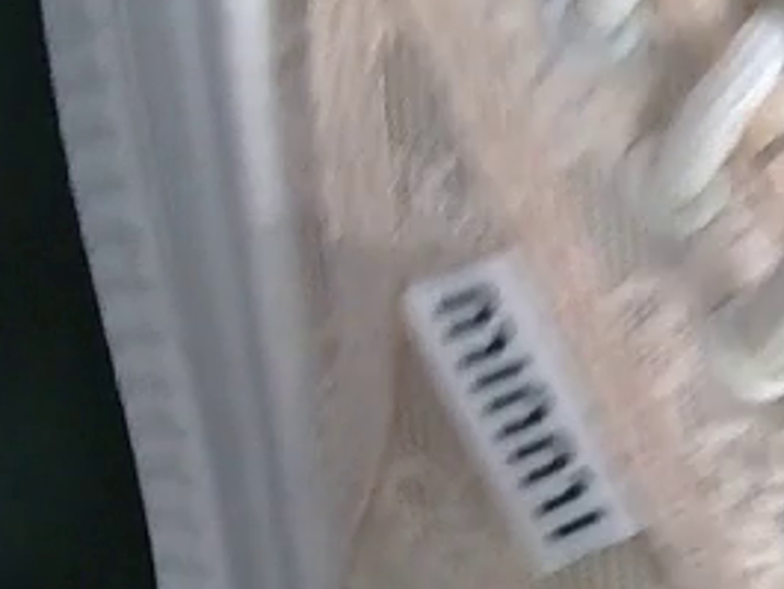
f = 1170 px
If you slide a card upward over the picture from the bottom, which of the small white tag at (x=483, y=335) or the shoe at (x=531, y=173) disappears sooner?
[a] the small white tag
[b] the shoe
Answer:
a
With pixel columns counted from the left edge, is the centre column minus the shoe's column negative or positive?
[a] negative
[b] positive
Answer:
a
